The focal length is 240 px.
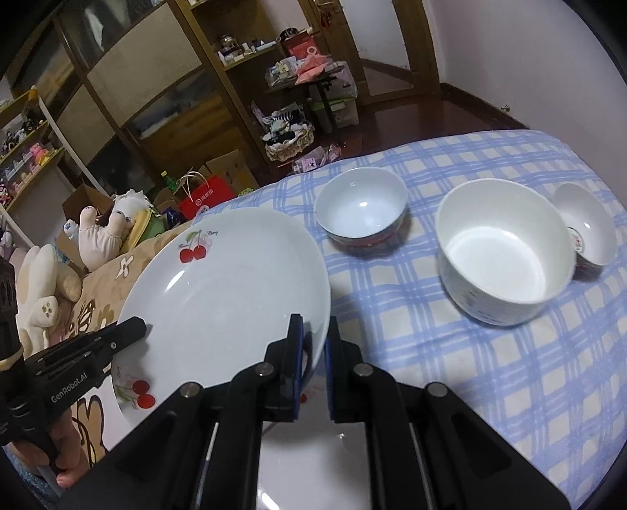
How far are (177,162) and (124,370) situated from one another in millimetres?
1502

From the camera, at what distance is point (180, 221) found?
0.93 m

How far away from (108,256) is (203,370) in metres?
0.80

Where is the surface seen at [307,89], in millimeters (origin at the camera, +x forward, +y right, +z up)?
(1229, -32, 1064)

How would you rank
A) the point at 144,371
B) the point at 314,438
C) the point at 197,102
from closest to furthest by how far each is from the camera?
the point at 144,371 < the point at 314,438 < the point at 197,102

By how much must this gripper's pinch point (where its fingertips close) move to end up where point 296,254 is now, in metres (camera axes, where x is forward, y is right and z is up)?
(0.022, -0.011, 0.040)

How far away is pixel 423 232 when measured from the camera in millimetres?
260

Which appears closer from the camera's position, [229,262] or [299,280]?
[299,280]

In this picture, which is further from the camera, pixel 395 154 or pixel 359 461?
pixel 395 154

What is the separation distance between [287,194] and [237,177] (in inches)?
32.56

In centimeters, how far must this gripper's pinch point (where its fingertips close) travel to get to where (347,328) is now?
11.0

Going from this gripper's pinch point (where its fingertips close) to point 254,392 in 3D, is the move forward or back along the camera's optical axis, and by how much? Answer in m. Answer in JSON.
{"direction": "back", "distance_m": 0.064}

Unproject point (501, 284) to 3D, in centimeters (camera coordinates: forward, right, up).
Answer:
(18.7, 19.0, -2.4)

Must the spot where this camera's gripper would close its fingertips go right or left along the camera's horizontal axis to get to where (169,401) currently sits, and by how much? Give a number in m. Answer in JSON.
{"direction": "left", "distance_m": 0.046}

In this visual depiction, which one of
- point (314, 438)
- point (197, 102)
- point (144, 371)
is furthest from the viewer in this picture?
point (197, 102)

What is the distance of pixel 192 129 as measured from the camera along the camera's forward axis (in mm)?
1126

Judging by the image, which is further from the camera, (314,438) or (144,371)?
(314,438)

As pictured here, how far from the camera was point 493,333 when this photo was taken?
0.17 m

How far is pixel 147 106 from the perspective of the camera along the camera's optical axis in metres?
0.89

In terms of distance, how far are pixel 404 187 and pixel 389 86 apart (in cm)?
192.1

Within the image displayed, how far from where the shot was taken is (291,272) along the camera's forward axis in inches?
5.95

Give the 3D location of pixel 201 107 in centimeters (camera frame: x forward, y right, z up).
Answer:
(103.8, -61.7, 84.6)

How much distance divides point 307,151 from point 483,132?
97.6 centimetres

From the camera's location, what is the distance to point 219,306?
16.5cm

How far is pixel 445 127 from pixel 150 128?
1.82 meters

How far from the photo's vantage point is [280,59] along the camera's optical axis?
1.01 m

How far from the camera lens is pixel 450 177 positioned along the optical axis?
290 millimetres
